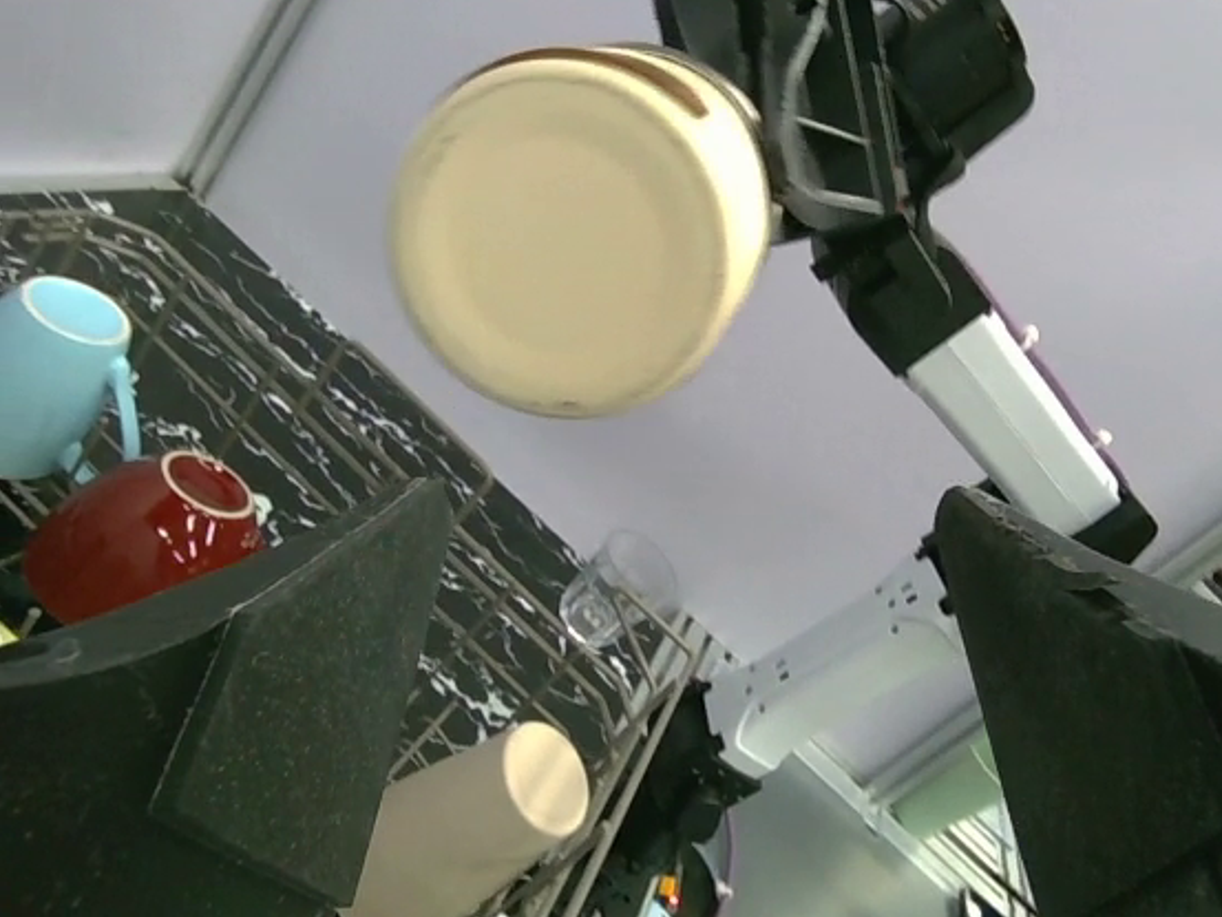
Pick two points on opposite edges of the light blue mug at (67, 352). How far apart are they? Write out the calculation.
Physical size ≈ 11.6 cm
Edge pixels: (67, 279), (67, 469)
Size in the image = 469 − 279 = 190 px
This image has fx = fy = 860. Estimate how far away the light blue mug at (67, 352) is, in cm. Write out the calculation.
Depth = focal length × physical size / size in the image = 860 × 11.6 / 190 = 52.5 cm
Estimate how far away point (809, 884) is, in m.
0.784
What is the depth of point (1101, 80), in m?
0.737
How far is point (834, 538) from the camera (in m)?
0.916
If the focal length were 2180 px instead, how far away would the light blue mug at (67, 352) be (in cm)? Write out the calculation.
Depth = focal length × physical size / size in the image = 2180 × 11.6 / 190 = 133.1 cm
